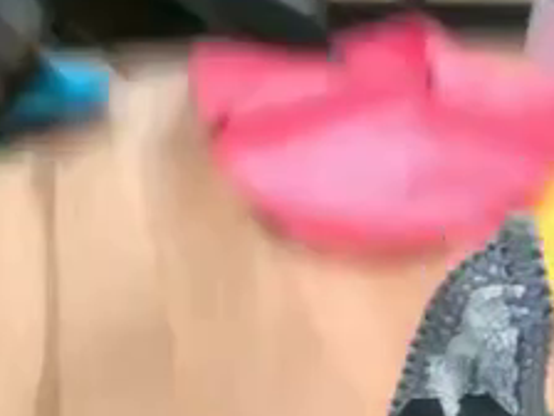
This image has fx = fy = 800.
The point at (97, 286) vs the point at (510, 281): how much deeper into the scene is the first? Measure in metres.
Approx. 0.272 m
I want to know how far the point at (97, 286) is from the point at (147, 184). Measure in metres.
Approx. 0.093 m
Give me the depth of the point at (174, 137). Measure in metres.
Approx. 0.513 m
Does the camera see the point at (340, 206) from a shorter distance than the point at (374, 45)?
Yes
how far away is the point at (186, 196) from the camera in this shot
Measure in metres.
Approx. 0.454 m
